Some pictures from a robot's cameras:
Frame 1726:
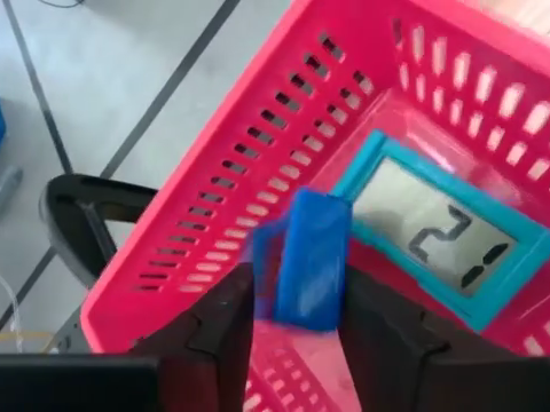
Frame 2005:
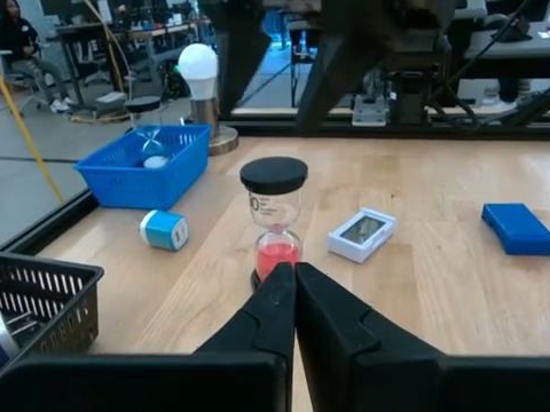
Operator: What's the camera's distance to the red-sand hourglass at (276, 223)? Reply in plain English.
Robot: Somewhere near 25.6 cm.
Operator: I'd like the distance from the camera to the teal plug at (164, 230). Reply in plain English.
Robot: About 32.8 cm.
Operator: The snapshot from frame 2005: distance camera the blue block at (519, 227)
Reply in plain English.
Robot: The depth is 31.6 cm.
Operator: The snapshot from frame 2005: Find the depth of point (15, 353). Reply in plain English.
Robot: 22.7 cm or so.
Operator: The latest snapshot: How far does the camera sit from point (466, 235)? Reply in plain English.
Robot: 33.8 cm or so.
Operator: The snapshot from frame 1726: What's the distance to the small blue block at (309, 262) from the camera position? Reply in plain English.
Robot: I'd say 9.3 cm.
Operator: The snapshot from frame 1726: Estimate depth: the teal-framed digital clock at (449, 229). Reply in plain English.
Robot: It's roughly 11.8 cm from the lens.
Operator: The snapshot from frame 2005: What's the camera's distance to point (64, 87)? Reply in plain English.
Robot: That's 375.8 cm.
